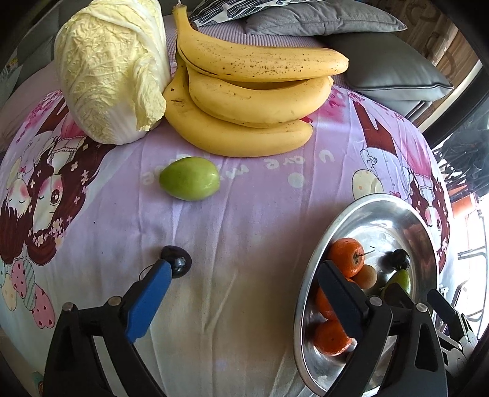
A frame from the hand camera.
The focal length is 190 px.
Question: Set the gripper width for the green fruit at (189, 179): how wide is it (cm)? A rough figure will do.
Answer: 4 cm wide.

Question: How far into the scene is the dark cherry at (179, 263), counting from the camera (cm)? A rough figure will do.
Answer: About 14 cm from the camera.

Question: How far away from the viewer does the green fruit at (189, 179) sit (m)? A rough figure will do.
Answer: Close to 0.15 m.

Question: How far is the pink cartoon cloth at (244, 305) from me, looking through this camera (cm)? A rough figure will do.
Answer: Roughly 14 cm.

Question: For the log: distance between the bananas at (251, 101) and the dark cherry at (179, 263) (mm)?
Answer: Roughly 148 mm in a straight line.

